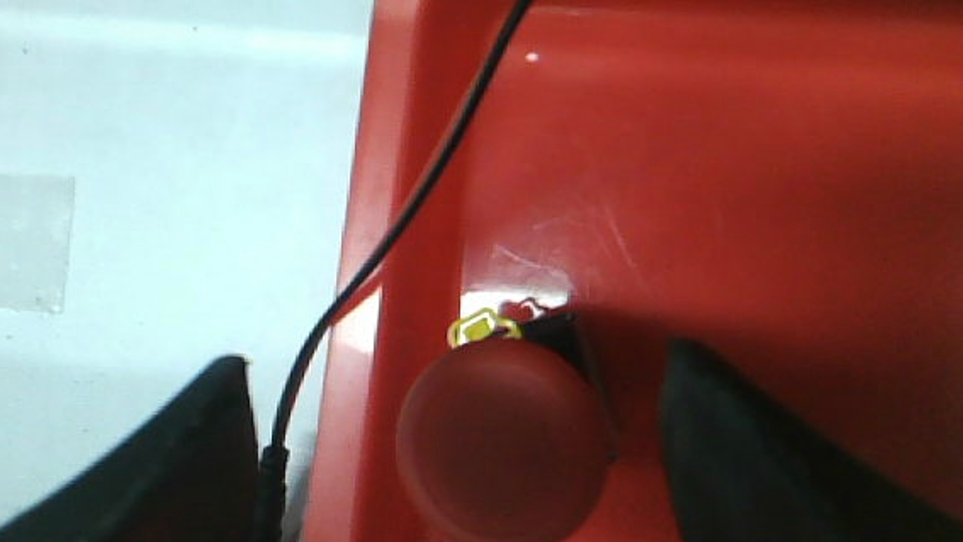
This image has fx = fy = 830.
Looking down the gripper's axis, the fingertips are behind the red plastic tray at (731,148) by 4.3 in.
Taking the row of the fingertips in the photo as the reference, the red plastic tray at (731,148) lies above it.
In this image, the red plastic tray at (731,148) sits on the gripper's right.
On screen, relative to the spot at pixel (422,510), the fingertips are higher.
